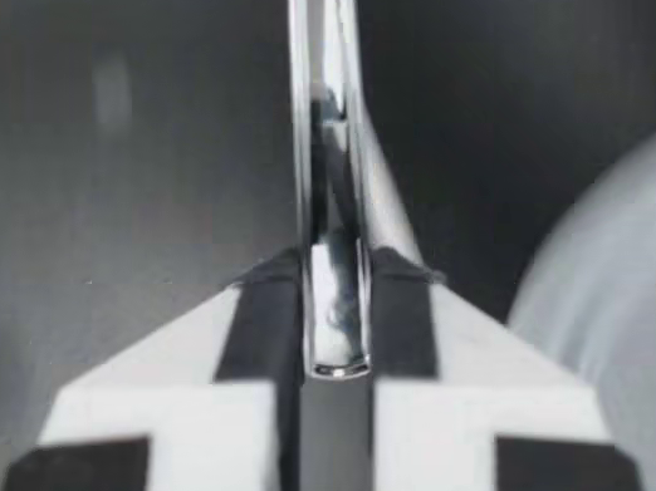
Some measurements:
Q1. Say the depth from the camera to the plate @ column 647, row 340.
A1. about 29.3 centimetres

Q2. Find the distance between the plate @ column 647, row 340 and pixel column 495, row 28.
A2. about 15.6 centimetres

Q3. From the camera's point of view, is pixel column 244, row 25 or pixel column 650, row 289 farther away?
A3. pixel column 244, row 25

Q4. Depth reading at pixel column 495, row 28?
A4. about 36.4 centimetres

